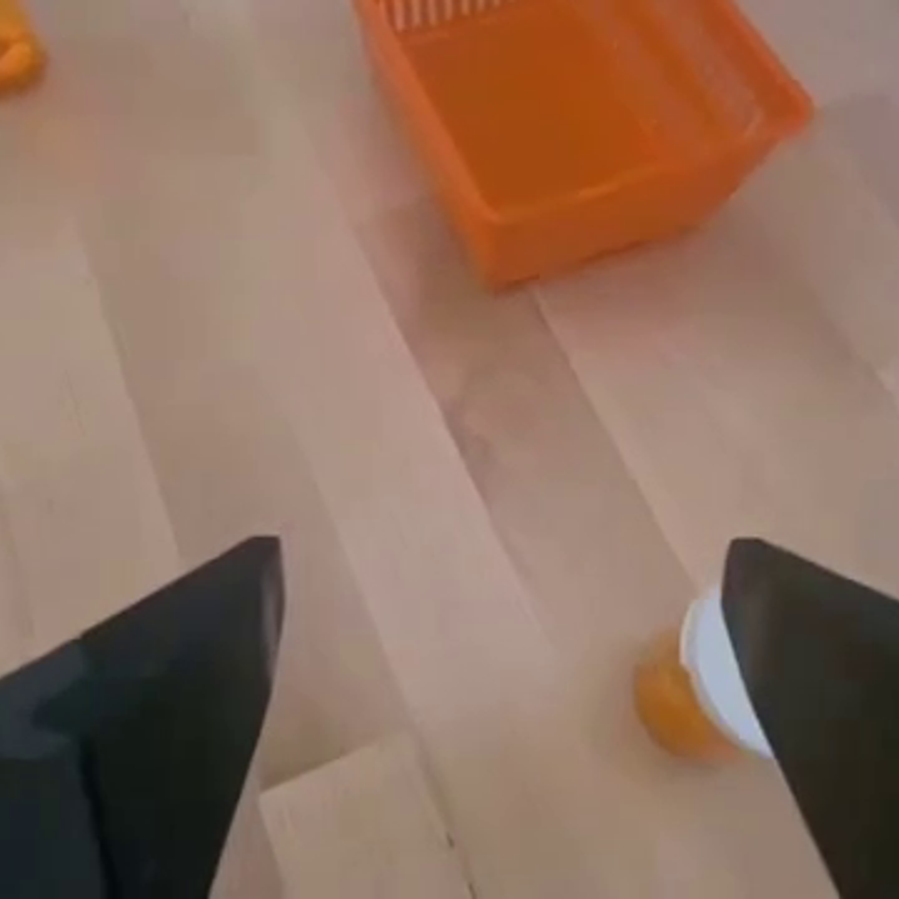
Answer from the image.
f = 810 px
Prompt: How far from the tips of my gripper is the bottle @ (695, 702)? Tell me briefly.
Response: Approximately 4.3 in.

Prompt: How far from the tips of my gripper is the low-walled bright-orange plastic basket @ (595, 111)? Answer in a sentence.
Response: The low-walled bright-orange plastic basket @ (595, 111) is 10.4 in away.

